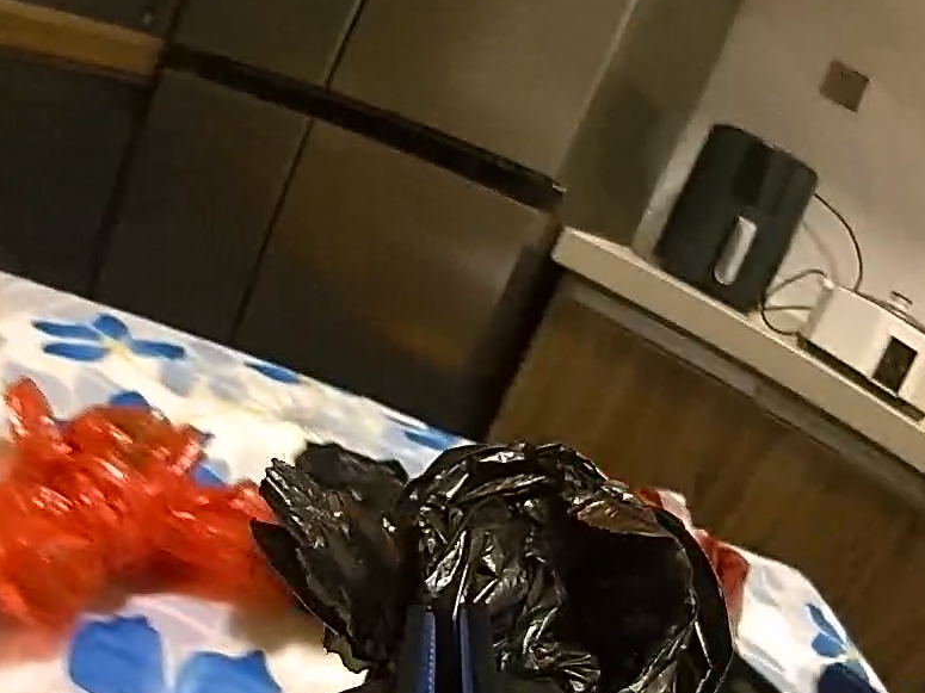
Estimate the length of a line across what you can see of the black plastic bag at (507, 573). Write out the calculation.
Physical span ≈ 10.0 cm
Edges: (261, 489), (732, 651)
Span in pixels = √((732 - 261)² + (651 - 489)²) = 498 px
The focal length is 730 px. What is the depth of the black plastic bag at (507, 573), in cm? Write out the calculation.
Depth = focal length × physical span / span in pixels = 730 × 10.0 / 498 = 14.7 cm
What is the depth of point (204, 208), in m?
1.05
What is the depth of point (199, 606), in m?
0.26
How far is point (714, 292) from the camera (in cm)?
117.5
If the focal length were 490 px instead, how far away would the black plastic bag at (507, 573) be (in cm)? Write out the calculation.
Depth = focal length × physical span / span in pixels = 490 × 10.0 / 498 = 9.8 cm
